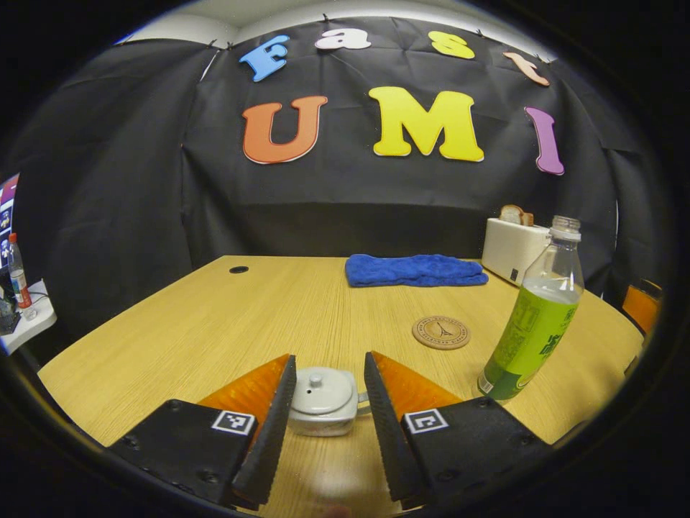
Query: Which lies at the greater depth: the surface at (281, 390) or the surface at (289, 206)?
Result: The surface at (289, 206).
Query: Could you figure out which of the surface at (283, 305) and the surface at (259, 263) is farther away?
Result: The surface at (259, 263).
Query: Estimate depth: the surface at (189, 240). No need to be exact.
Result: Approx. 705 mm.
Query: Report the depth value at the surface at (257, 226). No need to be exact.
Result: Approx. 669 mm.
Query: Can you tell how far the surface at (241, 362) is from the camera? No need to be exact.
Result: Approx. 219 mm.
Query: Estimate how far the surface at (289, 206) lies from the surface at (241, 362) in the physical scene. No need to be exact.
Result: Approx. 525 mm.
